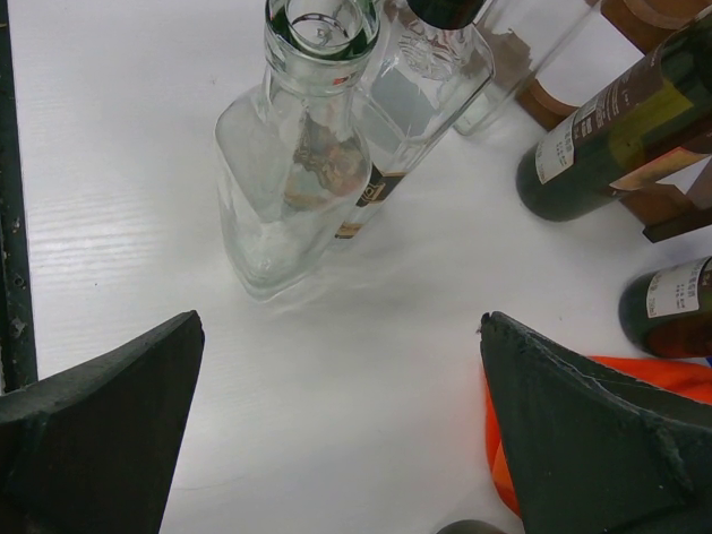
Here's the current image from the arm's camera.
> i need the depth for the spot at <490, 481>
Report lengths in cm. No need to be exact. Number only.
37
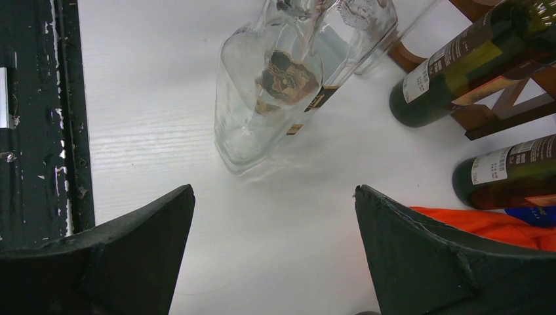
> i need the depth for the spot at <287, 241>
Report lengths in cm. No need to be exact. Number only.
33
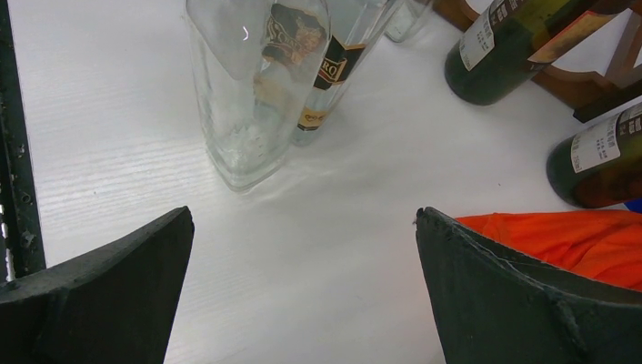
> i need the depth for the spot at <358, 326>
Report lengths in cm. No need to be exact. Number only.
32
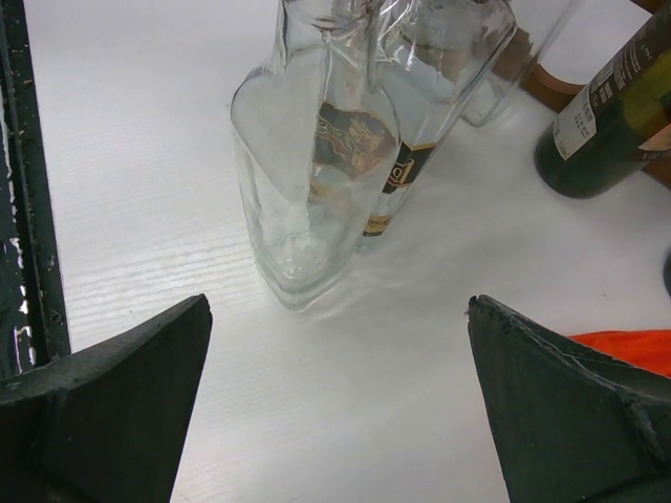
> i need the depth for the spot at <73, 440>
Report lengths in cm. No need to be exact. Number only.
7
